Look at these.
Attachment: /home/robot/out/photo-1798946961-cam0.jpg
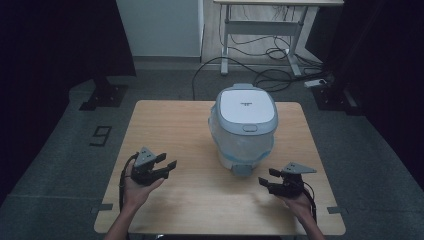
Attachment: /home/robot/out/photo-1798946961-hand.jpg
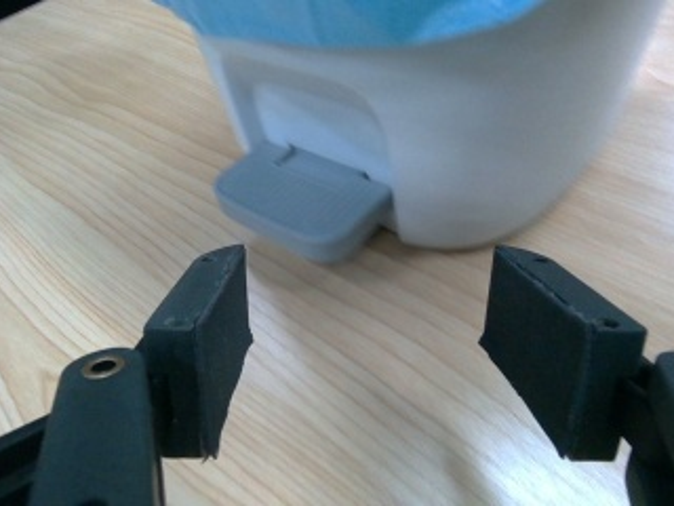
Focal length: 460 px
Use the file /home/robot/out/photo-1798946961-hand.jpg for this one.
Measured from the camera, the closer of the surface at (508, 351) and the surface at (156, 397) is the surface at (156, 397).
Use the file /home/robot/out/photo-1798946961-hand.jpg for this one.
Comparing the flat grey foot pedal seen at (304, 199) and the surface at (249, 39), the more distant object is the flat grey foot pedal seen at (304, 199).
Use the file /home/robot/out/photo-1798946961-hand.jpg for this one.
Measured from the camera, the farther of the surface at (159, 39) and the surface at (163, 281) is the surface at (159, 39).
